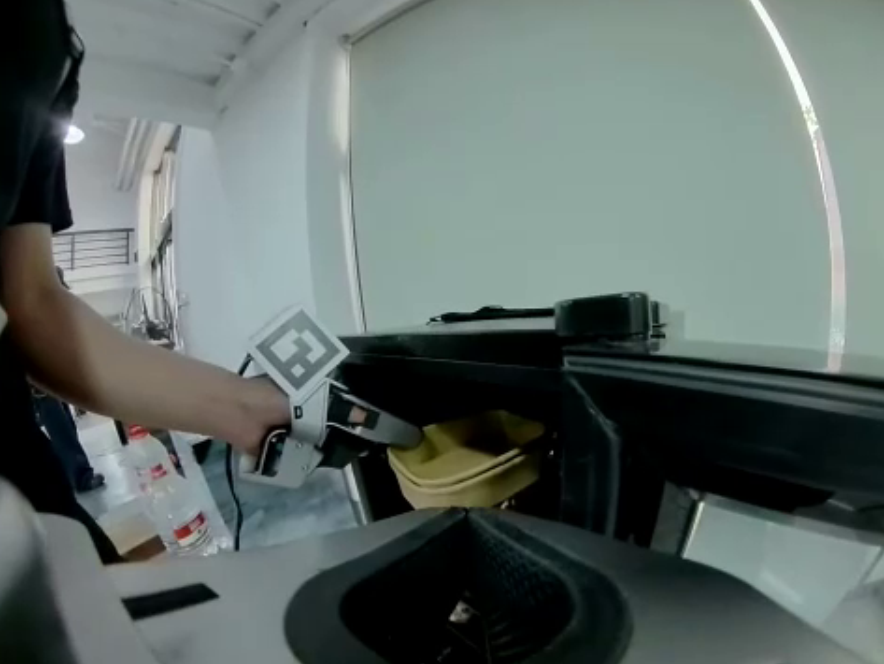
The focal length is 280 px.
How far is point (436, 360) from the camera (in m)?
0.22
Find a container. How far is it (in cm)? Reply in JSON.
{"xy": [468, 457], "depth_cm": 32.8}
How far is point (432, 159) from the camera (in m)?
0.93
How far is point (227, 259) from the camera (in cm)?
135.0
